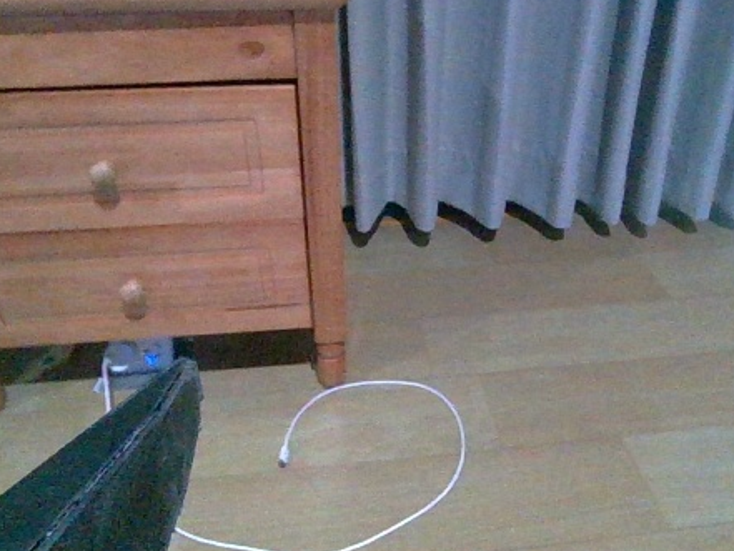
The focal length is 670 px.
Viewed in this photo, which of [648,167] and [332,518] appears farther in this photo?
[648,167]

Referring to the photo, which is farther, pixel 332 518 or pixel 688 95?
pixel 688 95

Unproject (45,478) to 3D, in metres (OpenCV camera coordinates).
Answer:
(-0.036, 0.023, 0.078)

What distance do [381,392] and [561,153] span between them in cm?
44.8

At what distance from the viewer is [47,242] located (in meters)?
0.726

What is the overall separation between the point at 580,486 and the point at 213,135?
0.561m

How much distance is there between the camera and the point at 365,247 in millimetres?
1180

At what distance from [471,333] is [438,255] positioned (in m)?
0.206

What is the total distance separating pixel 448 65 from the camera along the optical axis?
0.941 metres

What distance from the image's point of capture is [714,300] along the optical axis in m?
1.041

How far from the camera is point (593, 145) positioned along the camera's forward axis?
39.95 inches

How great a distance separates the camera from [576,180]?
101.9 cm

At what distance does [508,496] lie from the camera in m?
0.753

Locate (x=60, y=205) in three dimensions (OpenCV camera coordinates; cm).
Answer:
(-31.6, -7.3, 70.1)

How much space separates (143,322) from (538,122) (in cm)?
62.7

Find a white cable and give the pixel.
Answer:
(463, 445)

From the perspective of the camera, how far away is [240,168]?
0.694 meters
